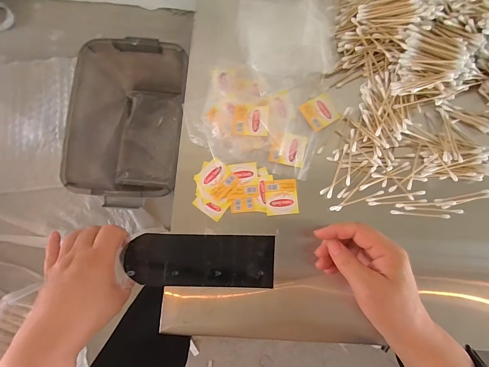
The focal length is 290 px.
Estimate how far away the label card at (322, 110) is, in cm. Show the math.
Edges: (305, 119), (332, 102)
Actual span: about 4.1 cm
Span in pixels = sqrt((332 - 305)^2 + (119 - 102)^2) = 32 px
Distance from the camera = focal length * actual span / span in pixels = 290 * 4.1 / 32 = 37.2 cm
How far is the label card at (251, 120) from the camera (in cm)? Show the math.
Edges: (232, 120), (268, 120)
Actual span: about 4.4 cm
Span in pixels = 268 - 232 = 36 px
Distance from the camera = focal length * actual span / span in pixels = 290 * 4.4 / 36 = 35.4 cm
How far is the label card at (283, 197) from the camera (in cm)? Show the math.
Edges: (282, 179), (282, 215)
Actual span: about 4.4 cm
Span in pixels = 215 - 179 = 36 px
Distance from the camera = focal length * actual span / span in pixels = 290 * 4.4 / 36 = 35.4 cm
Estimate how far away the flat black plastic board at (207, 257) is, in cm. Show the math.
Edges: (121, 258), (274, 262)
Actual span: about 18.3 cm
Span in pixels = sqrt((274 - 121)^2 + (262 - 258)^2) = 153 px
Distance from the camera = focal length * actual span / span in pixels = 290 * 18.3 / 153 = 34.7 cm
